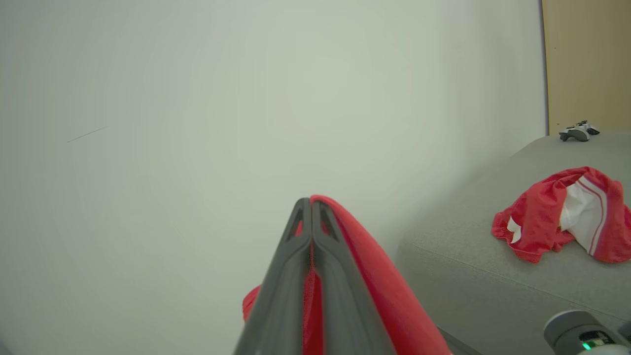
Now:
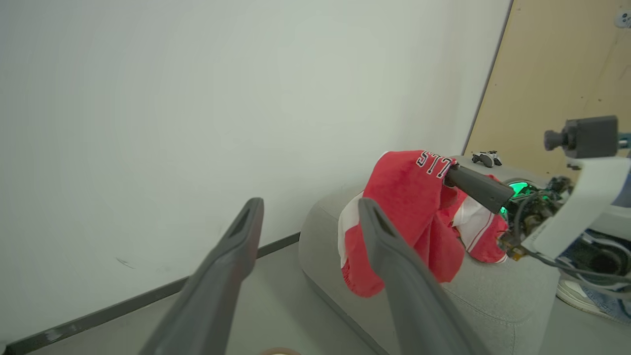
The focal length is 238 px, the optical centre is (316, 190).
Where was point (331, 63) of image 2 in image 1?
[374, 106]
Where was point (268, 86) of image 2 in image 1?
[327, 147]
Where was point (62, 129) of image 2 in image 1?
[191, 233]
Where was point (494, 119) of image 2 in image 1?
[568, 84]
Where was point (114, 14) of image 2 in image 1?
[207, 140]
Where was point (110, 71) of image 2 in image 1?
[213, 180]
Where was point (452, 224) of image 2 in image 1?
[561, 228]
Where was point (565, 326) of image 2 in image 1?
out of view
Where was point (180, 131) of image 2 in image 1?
[270, 208]
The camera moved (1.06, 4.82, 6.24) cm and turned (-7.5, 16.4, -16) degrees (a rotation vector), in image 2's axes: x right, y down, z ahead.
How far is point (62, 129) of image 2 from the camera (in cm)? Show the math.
In image 1: (191, 233)
Lens distortion: too large to triangulate
Depth ~ 47.1 cm
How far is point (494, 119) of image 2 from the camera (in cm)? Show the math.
In image 1: (568, 84)
Lens distortion: too large to triangulate
Depth ~ 172.9 cm
